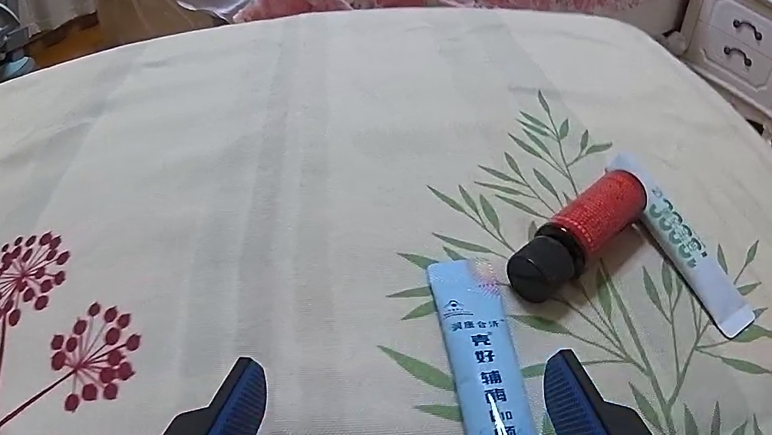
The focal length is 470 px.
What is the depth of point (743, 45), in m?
1.298
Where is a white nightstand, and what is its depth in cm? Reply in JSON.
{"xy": [749, 45], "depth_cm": 128.1}
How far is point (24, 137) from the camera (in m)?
0.232
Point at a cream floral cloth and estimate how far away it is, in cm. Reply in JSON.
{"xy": [54, 267], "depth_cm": 16.3}
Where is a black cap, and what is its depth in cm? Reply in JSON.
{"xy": [540, 267], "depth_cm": 15.2}
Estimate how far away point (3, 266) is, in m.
0.161
